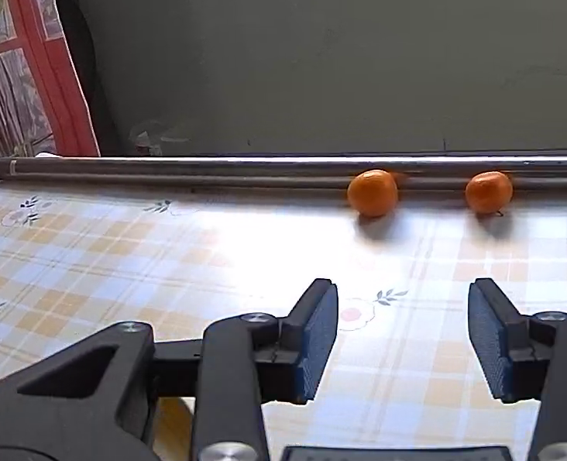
[INFO] depth separation the spot at pixel [193, 173] to the spot at pixel [39, 58]: 45.7 centimetres
[INFO] camera depth of the spot at pixel [414, 80]: 139.2 centimetres
[INFO] distance camera to the spot at pixel [542, 307]: 31.3 centimetres
[INFO] direct distance the spot at pixel [291, 135]–the spot at pixel [542, 307]: 135.3 centimetres
